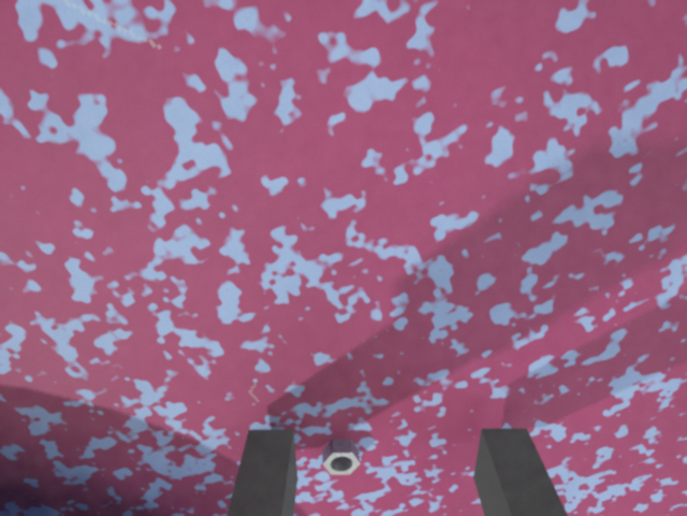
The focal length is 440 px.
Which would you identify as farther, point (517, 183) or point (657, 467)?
point (657, 467)

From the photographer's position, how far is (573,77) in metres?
0.09

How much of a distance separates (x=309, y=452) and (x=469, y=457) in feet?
0.17

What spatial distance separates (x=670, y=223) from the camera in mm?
106

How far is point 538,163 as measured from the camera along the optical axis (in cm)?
9.7

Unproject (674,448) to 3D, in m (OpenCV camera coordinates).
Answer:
(0.109, 0.062, 0.146)

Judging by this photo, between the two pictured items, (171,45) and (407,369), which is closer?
(171,45)

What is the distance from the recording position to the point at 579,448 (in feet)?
0.47

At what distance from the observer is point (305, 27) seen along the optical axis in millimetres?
82

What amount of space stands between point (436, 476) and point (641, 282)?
8.5cm

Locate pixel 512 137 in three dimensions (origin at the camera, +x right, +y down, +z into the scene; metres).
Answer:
(0.036, -0.025, 0.094)

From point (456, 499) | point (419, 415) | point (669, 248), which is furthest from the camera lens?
point (456, 499)

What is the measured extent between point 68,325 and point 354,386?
0.07m

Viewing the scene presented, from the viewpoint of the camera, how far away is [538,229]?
104 mm

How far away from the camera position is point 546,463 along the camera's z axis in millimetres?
145

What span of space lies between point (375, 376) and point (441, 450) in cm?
3.9

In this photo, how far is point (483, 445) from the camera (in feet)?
0.39
